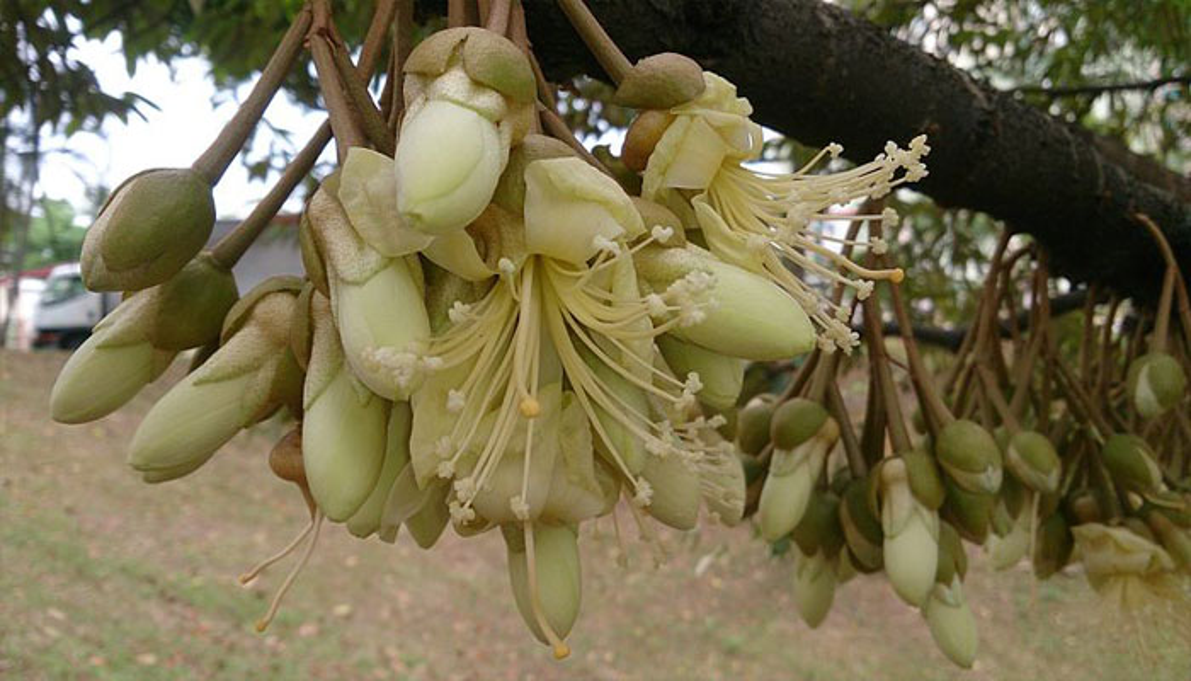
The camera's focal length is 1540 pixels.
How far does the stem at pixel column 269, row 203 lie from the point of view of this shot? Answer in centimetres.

31.8 cm

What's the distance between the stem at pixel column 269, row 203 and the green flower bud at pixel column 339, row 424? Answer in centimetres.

5.7 cm

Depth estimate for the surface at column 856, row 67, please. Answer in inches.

17.8 in

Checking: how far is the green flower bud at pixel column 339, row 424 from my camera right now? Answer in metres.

0.287 m

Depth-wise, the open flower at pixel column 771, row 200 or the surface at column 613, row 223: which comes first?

The surface at column 613, row 223

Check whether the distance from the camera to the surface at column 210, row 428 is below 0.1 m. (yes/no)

No

